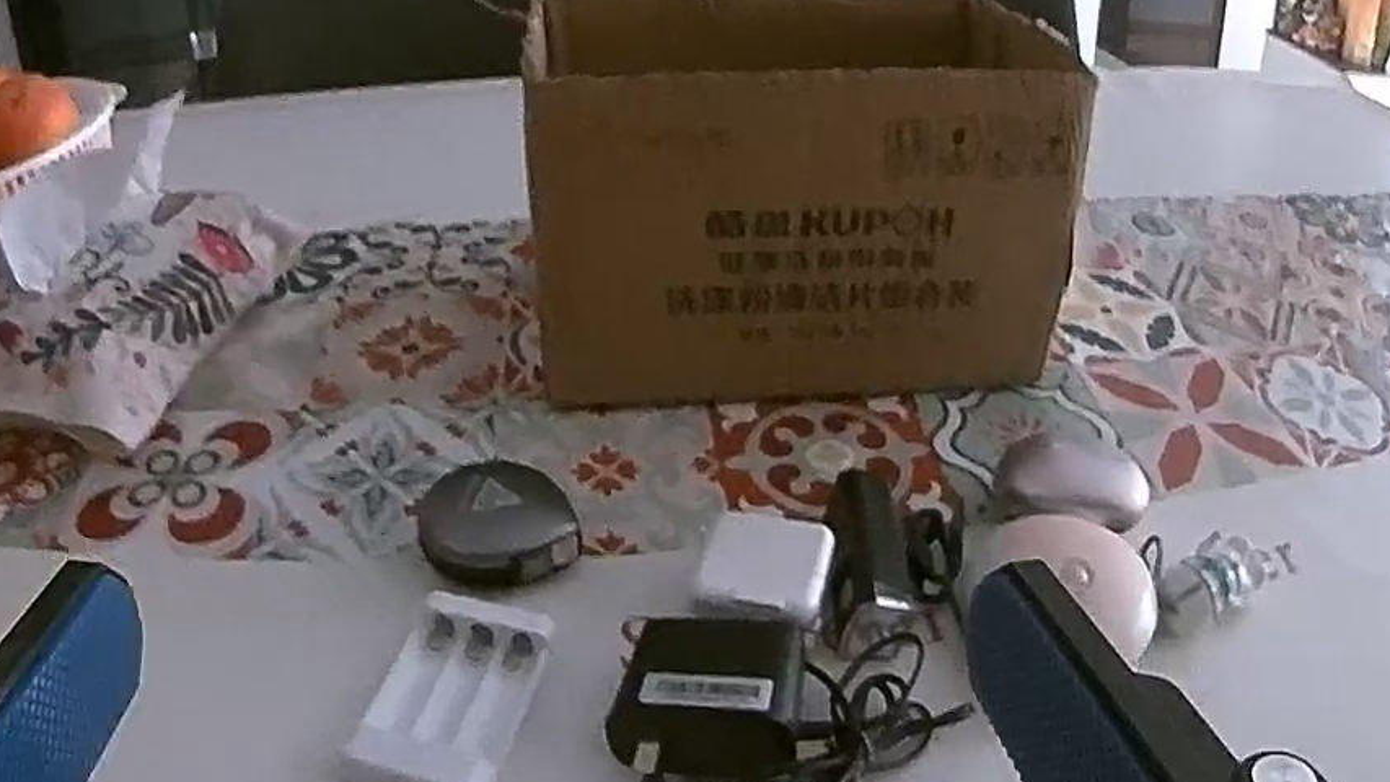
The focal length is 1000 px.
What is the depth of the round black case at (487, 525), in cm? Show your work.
Physical size ≈ 5.6 cm
Opposite edges: (415, 535), (576, 515)
Size in the image = √((576 − 415)² + (535 − 515)²) = 162 px
Depth = focal length × physical size ÷ size in the image = 1000 × 5.6 ÷ 162 = 34.6 cm
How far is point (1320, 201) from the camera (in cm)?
58.3
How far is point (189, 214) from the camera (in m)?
0.499
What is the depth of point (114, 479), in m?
0.406
